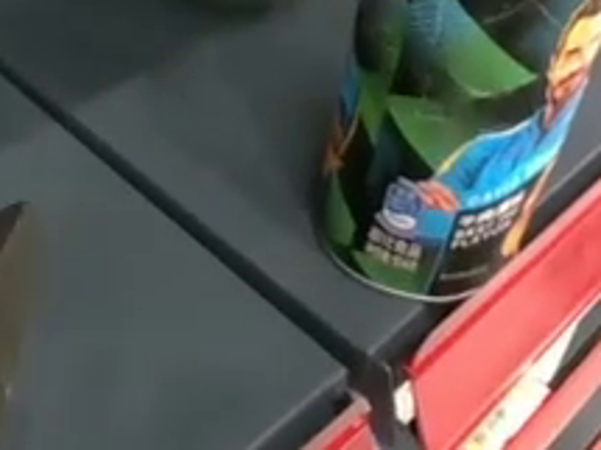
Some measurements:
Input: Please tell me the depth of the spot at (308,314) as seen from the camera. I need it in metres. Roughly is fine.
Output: About 0.27 m.
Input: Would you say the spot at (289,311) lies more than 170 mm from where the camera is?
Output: Yes.
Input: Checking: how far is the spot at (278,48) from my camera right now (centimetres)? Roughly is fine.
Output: About 36 cm.
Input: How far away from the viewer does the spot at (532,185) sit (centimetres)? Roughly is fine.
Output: About 25 cm.
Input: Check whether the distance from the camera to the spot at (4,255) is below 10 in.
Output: Yes.
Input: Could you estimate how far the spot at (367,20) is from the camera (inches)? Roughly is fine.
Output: About 9 in.
